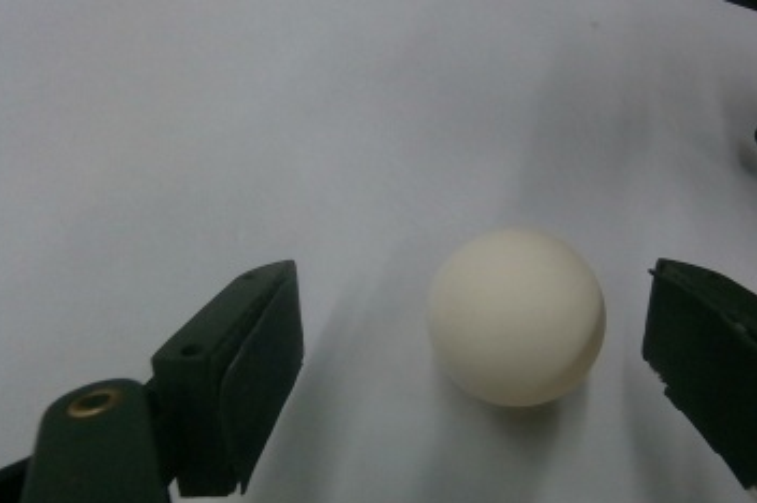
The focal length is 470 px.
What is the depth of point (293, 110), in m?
0.17
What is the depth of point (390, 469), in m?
0.11
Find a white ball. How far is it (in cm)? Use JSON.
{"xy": [515, 297], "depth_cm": 9.2}
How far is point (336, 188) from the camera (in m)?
0.15
